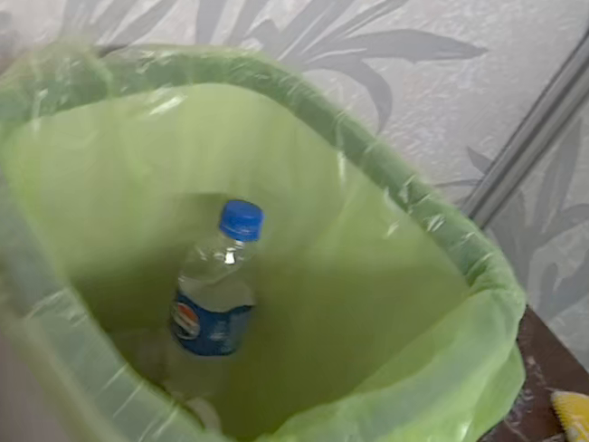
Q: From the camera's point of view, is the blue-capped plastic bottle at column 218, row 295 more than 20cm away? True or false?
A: true
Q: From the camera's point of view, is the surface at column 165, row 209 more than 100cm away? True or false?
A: false
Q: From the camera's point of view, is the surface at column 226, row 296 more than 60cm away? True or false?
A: false
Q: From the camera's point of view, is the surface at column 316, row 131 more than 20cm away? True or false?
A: true
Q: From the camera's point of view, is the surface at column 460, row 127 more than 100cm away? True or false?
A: false
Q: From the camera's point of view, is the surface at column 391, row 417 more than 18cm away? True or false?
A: true
